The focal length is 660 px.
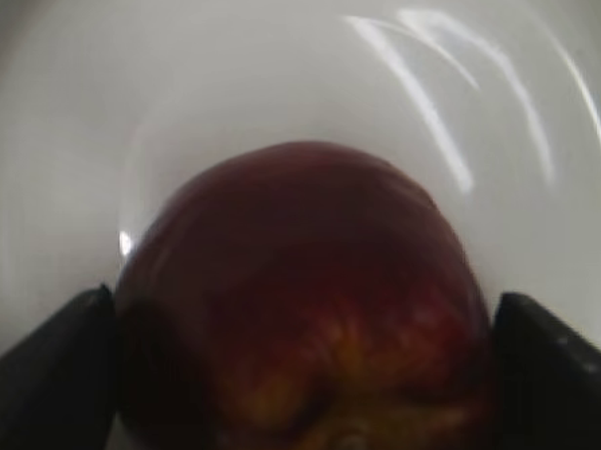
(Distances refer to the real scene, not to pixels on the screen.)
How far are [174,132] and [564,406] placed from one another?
122 millimetres

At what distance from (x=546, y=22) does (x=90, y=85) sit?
5.10 inches

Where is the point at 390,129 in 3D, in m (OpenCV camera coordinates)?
(0.026, -0.028, 0.190)

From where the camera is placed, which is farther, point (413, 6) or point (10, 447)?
point (413, 6)

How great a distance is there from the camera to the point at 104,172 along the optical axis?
0.572ft

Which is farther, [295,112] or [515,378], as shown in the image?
[295,112]

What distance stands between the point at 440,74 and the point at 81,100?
3.99 inches

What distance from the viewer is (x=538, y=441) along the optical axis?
0.104 metres

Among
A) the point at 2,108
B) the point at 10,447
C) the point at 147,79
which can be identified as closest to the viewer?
the point at 10,447

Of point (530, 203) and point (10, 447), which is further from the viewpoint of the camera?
point (530, 203)

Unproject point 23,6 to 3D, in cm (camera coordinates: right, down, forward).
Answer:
(-6.5, -5.2, 15.2)

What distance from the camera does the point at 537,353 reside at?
10.3 cm

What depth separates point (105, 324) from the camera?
11.1 cm

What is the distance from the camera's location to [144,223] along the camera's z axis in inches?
6.99

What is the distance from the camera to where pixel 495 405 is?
10.6 cm

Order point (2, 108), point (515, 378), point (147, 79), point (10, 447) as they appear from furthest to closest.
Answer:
1. point (147, 79)
2. point (2, 108)
3. point (515, 378)
4. point (10, 447)

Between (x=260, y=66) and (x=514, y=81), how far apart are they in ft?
0.245

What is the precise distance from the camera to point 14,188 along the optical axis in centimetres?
16.2

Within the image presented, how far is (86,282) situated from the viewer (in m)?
0.172

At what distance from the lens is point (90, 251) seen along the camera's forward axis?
0.566 feet

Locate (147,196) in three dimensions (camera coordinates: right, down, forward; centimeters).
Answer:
(-4.1, -0.8, 17.8)

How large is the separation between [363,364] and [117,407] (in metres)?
0.050

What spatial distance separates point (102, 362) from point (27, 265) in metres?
0.065
